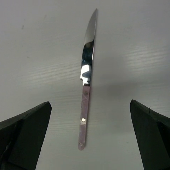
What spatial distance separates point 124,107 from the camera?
22.6 centimetres

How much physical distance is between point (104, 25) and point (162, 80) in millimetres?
124

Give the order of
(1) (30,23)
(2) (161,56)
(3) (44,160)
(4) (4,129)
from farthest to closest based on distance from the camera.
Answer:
(3) (44,160), (1) (30,23), (2) (161,56), (4) (4,129)

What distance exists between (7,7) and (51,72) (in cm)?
13.2

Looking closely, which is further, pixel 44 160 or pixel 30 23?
pixel 44 160

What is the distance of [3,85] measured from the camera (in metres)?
0.27

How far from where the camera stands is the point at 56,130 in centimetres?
25.7

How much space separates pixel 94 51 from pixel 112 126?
0.13 metres

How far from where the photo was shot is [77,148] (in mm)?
251

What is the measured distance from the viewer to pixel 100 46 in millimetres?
221

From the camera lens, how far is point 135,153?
0.23 metres

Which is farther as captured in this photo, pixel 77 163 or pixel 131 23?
pixel 77 163

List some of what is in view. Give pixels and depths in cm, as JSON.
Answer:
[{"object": "pink knife", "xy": [86, 81], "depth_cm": 23.1}]

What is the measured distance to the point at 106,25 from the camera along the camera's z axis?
0.21m

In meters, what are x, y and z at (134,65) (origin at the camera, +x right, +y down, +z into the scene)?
(0.078, -0.031, 0.214)

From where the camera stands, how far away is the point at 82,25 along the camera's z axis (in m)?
0.22

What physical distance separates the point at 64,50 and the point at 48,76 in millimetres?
53

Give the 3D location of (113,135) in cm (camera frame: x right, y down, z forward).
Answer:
(4.9, 8.7, 23.6)
